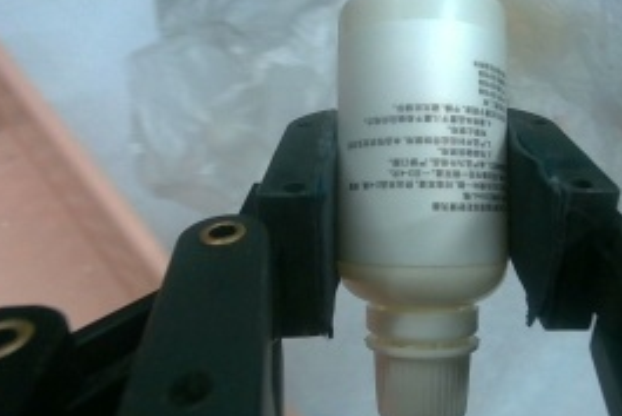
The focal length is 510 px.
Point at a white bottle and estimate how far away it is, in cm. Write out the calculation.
Position in the image: (421, 34)
Opposite edges: (341, 223), (505, 223)
Span in pixels = 505 − 341 = 164 px
Actual span ≈ 3.0 cm
Depth = focal length × actual span ÷ span in pixels = 510 × 3.0 ÷ 164 = 9.3 cm
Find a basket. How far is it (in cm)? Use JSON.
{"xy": [17, 231], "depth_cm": 23.0}
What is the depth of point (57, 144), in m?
0.17
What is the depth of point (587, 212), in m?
0.08
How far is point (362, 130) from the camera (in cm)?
9.5
